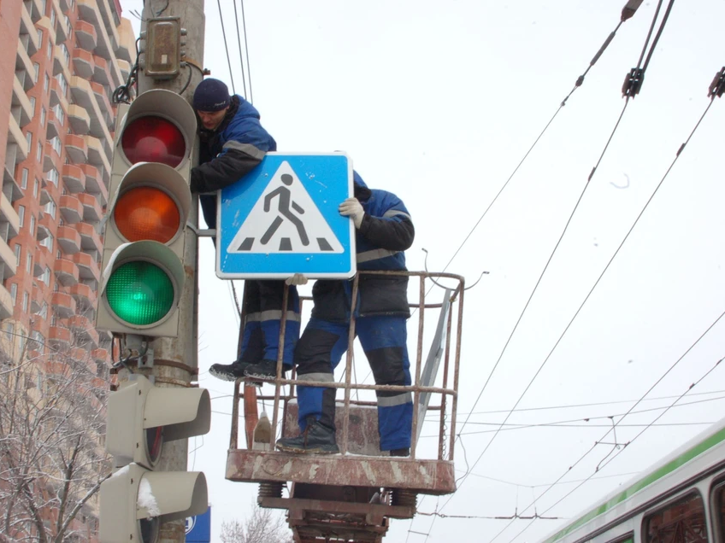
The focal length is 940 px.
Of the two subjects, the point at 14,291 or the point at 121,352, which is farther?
the point at 14,291

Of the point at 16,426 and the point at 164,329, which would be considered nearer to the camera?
the point at 164,329

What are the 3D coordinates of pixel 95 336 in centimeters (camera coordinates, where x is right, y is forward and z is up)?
(-1679, 5880, -411)

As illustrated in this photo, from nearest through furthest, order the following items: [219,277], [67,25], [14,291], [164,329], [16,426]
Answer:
[164,329] < [219,277] < [16,426] < [14,291] < [67,25]

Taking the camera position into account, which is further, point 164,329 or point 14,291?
point 14,291

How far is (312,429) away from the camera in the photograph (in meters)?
5.42

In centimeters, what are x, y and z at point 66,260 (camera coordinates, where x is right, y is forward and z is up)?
(-2066, 6522, 74)

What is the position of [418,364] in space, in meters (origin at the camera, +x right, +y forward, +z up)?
(0.33, 5.59, -0.55)

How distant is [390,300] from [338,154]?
41.2 inches

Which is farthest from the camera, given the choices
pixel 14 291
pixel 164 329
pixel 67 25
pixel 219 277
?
pixel 67 25

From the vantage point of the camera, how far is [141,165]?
11.6 feet

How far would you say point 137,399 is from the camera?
3344 mm

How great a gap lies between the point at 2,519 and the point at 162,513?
80.4 feet

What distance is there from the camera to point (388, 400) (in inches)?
229

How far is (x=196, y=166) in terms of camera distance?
192 inches

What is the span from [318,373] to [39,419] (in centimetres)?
2227

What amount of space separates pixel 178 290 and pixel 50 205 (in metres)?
63.7

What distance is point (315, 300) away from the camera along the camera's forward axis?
5.88 metres

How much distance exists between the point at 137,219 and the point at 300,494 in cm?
302

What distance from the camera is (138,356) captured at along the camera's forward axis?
354cm

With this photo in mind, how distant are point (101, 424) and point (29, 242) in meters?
31.8

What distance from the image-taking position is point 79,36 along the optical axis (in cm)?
6934

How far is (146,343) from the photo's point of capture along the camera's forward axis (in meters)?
3.56
